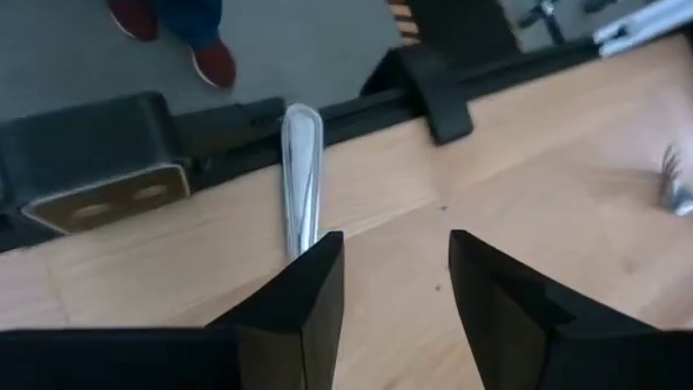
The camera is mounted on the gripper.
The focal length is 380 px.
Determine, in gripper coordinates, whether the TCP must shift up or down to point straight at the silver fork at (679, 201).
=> Move down.
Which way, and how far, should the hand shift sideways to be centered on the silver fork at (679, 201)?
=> Approximately 210mm right.
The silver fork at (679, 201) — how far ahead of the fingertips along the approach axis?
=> Approx. 140mm.
